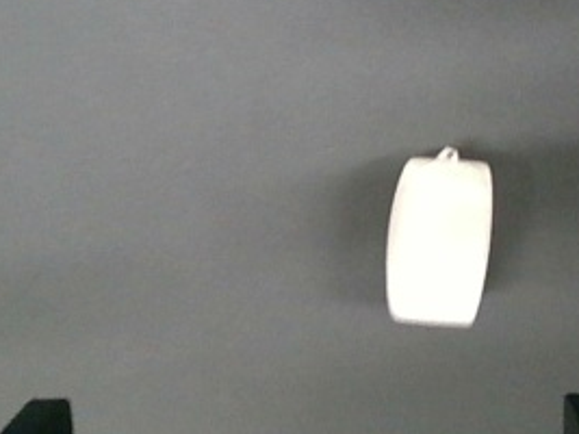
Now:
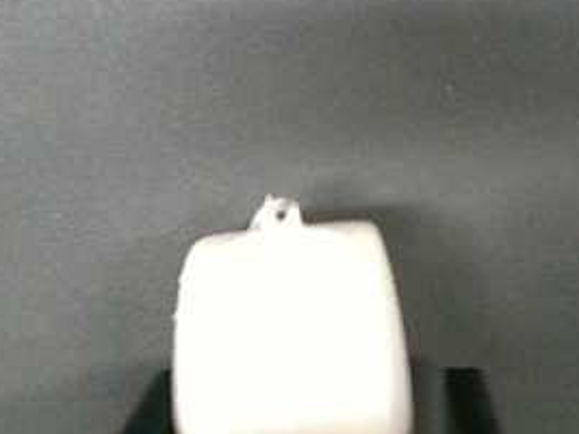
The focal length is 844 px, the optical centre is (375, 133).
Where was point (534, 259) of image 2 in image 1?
[559, 176]
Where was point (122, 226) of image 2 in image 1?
[360, 157]
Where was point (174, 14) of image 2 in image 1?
[391, 57]
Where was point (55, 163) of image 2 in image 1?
[330, 127]
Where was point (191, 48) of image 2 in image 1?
[398, 74]
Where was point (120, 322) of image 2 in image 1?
[356, 203]
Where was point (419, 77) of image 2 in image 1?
[506, 88]
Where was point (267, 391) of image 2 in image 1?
[446, 226]
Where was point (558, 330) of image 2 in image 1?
[570, 212]
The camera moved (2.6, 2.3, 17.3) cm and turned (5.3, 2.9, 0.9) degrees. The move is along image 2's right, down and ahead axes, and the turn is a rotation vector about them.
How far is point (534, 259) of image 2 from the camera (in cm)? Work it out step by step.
Match in image 1: (559, 176)
Lens distortion: small
With the camera's turn undone = (559, 176) rotated by (-5.3, -2.9, -0.9) degrees = (517, 252)
Shift in x = 517 - 534 = -17 px
Pixels from centre = 517 - 375 = 142 px
Depth = (focal length * move right - pixels from centre * move ahead) / shift = (844 * 2.6 - 142 * 17.3) / (-17) = (2194.4 - 2456.6) / (-17) = -262.2 / (-17) = 15.4 cm
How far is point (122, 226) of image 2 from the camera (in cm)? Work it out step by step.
Match in image 1: (360, 157)
Lens distortion: small
With the camera's turn undone = (360, 157) rotated by (-5.3, -2.9, -0.9) degrees = (318, 236)
Shift in x = 318 - 122 = 196 px
Pixels from centre = 318 - 375 = -57 px
Depth = (focal length * move right - pixels from centre * move ahead) / shift = (844 * 2.6 - (-57) * 17.3) / 196 = (2194.4 - (-986.1)) / 196 = 3180.5 / 196 = 16.2 cm
